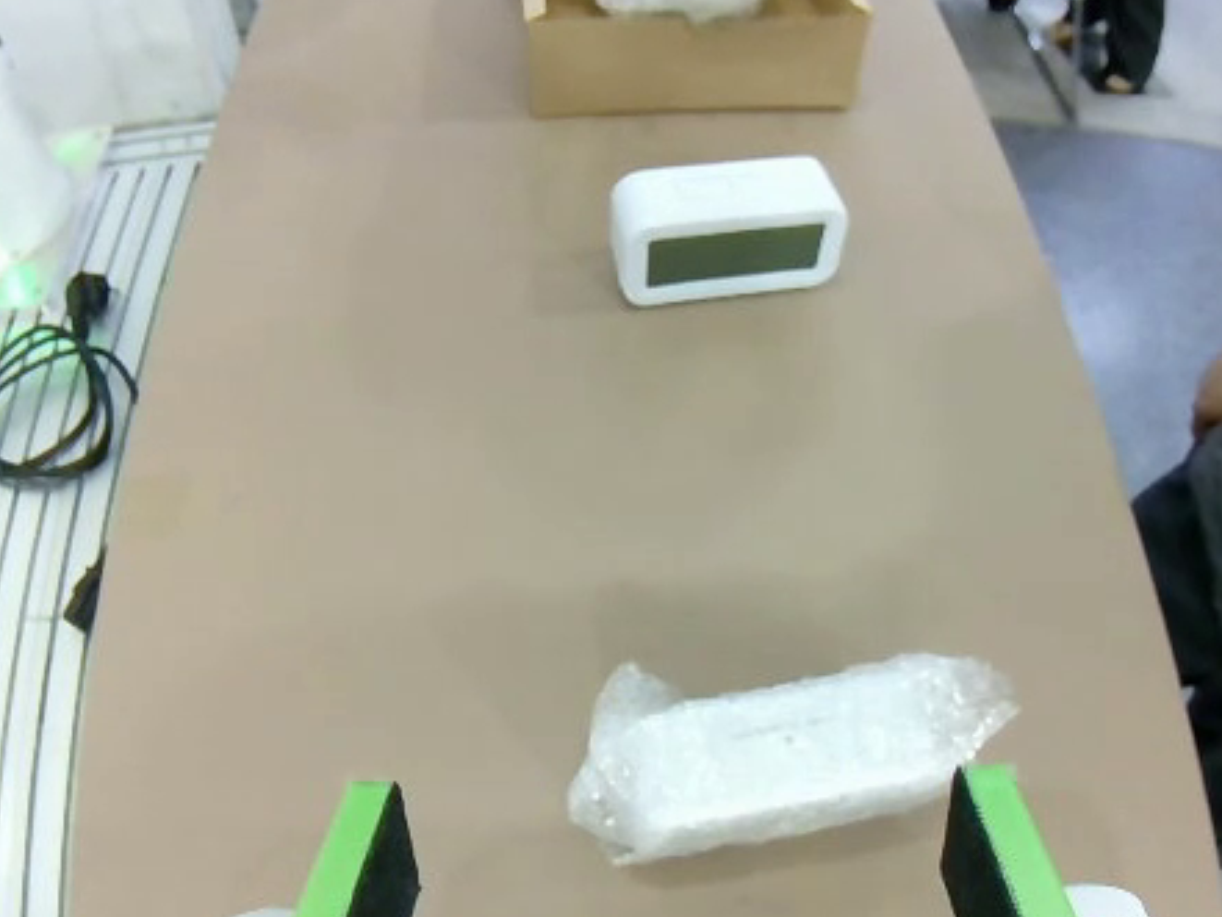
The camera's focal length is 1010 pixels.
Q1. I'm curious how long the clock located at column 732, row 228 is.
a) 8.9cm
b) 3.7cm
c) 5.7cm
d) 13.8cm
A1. d) 13.8cm

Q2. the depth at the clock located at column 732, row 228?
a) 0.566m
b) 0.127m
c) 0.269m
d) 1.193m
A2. a) 0.566m

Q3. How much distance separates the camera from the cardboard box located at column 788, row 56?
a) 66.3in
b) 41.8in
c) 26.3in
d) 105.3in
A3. c) 26.3in

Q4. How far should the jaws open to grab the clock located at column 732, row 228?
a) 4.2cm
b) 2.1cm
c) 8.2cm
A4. c) 8.2cm

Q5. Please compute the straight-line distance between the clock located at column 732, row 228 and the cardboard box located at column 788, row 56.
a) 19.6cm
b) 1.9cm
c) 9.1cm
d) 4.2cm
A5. a) 19.6cm

